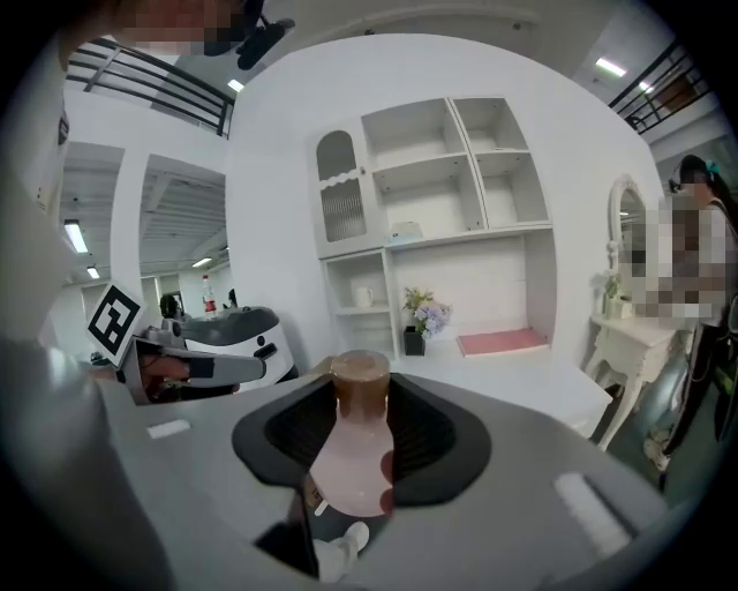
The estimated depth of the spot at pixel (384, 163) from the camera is 0.890 metres.
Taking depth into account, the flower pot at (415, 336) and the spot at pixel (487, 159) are 0.911 metres apart.
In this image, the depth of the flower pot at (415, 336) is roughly 0.832 metres.
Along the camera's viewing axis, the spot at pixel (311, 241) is 1.113 metres out.
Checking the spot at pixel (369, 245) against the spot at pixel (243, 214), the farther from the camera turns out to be the spot at pixel (243, 214).
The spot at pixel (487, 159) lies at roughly 0.588 metres from the camera.
